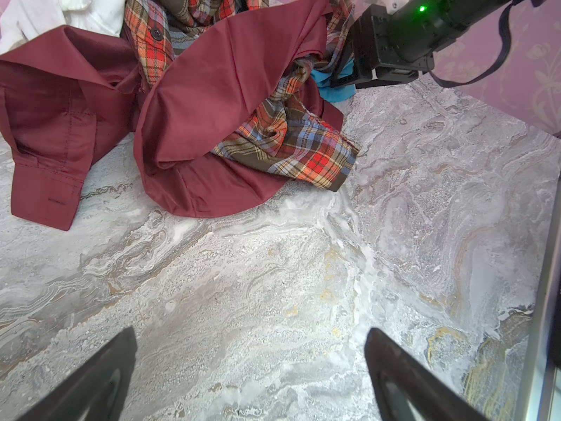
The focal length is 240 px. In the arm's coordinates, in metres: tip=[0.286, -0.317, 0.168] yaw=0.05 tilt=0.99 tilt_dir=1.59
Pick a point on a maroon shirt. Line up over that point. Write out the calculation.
Maroon shirt: at (225, 91)
Spot straight below the gripper: (238, 348)
Offset right in the image ~ -0.021 m
Offset up in the image ~ 0.228 m
Image right, in the arm's axes = (cos(yaw), sin(yaw)) = (cos(0.05), sin(0.05)) = (0.999, 0.050)
Image up, in the arm's axes = (-sin(yaw), cos(yaw)) = (-0.050, 0.999)
Move = offset right * image right + offset up * image up = -0.021 * (0.999, 0.050) + 0.228 * (-0.050, 0.999) = (-0.032, 0.227) m
Goal = tip + move = (0.286, -0.317) + (-0.032, 0.227) = (0.254, -0.090) m
Length of the move = sqrt((-0.032)**2 + 0.227**2) = 0.229 m
Lined up to begin with (within 0.02 m)? 0.229 >= 0.02, so no
